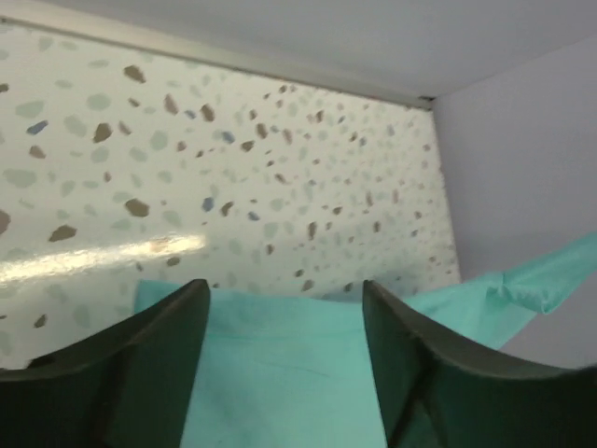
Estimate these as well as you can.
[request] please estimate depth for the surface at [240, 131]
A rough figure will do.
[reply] Its depth is about 41 cm.
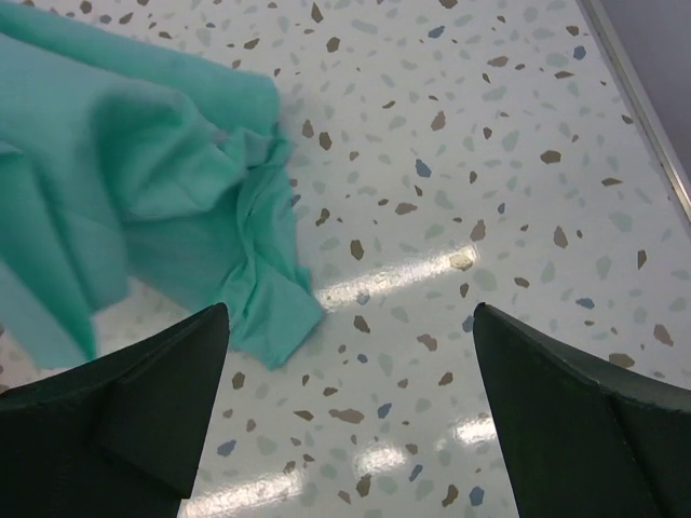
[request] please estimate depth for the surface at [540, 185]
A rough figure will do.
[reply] Its depth is about 40 cm.
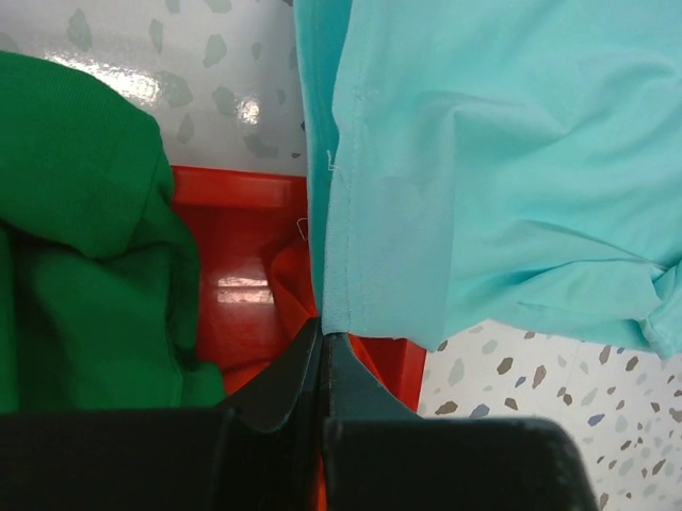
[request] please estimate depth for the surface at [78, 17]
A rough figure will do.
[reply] Its depth is about 19 cm.
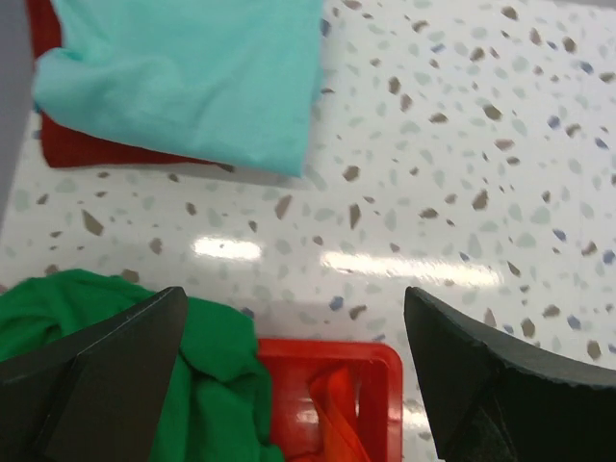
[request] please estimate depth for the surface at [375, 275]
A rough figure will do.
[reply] Its depth is about 38 cm.
